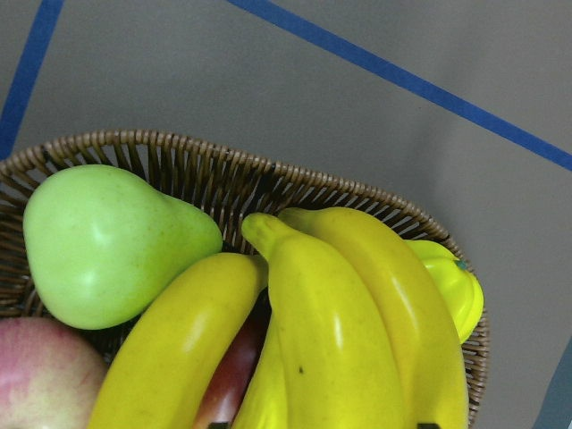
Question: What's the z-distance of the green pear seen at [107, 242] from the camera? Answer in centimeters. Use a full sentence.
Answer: Looking through the camera, the green pear seen at [107, 242] is about 15.9 centimeters away.

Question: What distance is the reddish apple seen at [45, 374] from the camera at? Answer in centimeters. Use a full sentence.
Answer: The reddish apple seen at [45, 374] appears at a camera distance of 16.7 centimeters.

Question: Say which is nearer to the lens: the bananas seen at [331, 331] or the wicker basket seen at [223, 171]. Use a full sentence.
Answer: Of the bananas seen at [331, 331] and the wicker basket seen at [223, 171], the one in front from the camera's view is the bananas.

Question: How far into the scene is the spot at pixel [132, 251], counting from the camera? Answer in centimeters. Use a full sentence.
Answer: The distance from the camera to the spot at pixel [132, 251] is 16.3 centimeters.

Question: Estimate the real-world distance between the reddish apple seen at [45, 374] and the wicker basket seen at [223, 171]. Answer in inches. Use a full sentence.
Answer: The straight-line distance between the reddish apple seen at [45, 374] and the wicker basket seen at [223, 171] is 4.6 inches.

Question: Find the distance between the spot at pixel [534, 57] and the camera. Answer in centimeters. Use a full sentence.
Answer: Looking through the camera, the spot at pixel [534, 57] is about 26.9 centimeters away.

